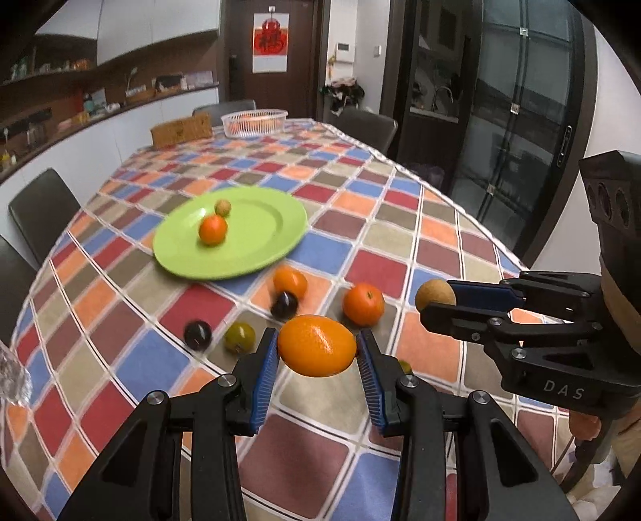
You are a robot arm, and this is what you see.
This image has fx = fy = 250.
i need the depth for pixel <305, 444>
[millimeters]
150
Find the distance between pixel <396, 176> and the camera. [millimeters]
533
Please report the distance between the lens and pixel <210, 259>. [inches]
11.0
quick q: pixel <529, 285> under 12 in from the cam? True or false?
true
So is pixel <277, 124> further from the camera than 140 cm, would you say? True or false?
false
